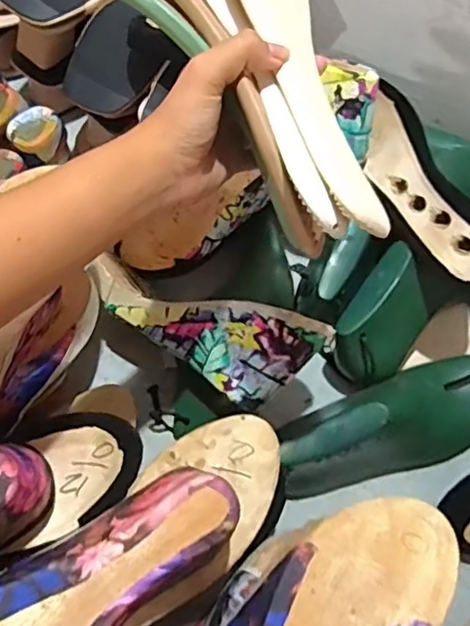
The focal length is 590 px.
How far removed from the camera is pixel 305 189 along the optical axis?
0.941 ft

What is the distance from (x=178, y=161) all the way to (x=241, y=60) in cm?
6.1

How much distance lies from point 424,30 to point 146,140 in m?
0.391

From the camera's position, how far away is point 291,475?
0.501 meters

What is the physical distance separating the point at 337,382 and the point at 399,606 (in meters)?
0.268

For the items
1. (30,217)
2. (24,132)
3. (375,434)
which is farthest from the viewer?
(24,132)

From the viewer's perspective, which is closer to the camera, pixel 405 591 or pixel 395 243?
pixel 405 591

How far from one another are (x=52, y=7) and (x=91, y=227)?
14.50 inches

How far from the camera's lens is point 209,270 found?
574 mm

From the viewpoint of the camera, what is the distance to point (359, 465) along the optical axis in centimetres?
51.4

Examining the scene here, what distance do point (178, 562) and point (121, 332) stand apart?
296 mm

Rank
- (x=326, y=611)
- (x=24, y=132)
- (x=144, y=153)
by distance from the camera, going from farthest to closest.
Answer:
(x=24, y=132) > (x=326, y=611) > (x=144, y=153)

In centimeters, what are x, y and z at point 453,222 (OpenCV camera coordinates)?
(18.1, -7.8, 50.8)

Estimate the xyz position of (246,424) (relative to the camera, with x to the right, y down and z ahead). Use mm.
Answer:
(7, 79, 439)

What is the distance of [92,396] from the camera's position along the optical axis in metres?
0.533

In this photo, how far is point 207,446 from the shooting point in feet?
1.429

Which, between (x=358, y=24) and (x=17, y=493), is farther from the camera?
(x=358, y=24)

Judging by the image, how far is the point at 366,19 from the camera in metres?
0.591

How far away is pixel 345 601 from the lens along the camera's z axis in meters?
0.332

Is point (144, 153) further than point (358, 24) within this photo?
No

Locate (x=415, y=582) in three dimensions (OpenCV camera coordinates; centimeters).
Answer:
(9.4, 14.2, 34.2)

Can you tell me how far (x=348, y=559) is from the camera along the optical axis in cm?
34.0

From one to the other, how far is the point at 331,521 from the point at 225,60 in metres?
0.257
